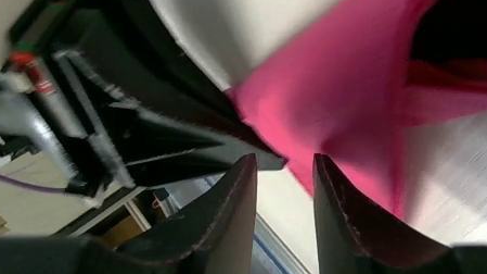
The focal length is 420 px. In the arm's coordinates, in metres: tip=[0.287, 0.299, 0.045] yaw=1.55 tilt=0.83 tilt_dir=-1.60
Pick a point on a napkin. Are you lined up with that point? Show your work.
Napkin: at (341, 99)
Where the gripper would land if lowered vertically: (334, 117)
Offset right in the image ~ 0.002 m
Offset up in the image ~ 0.012 m
Image right, in the arm's axes = (cos(yaw), sin(yaw)) = (cos(1.55), sin(1.55)) = (0.021, 1.000)
Image up, in the arm's axes = (-sin(yaw), cos(yaw)) = (-1.000, 0.021)
Move = offset right * image right + offset up * image up = 0.002 * (0.021, 1.000) + 0.012 * (-1.000, 0.021) = (-0.012, 0.002) m
Goal = tip + move = (0.287, 0.299) + (-0.012, 0.002) = (0.275, 0.301) m
Length of the move = sqrt((-0.012)**2 + 0.002**2) = 0.012 m
Lined up (within 0.02 m)? 0.012 < 0.02, so yes
